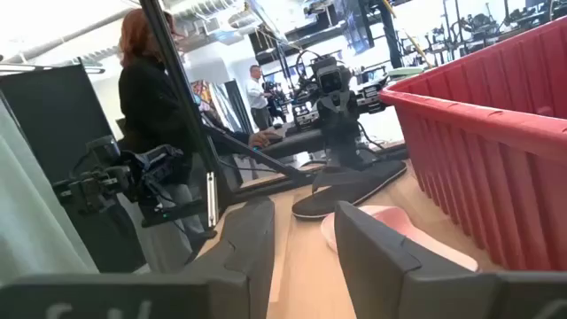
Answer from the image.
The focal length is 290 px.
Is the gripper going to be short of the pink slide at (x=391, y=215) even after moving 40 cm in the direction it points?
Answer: no
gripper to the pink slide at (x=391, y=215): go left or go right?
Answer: right
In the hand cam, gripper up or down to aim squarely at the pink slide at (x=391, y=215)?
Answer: down
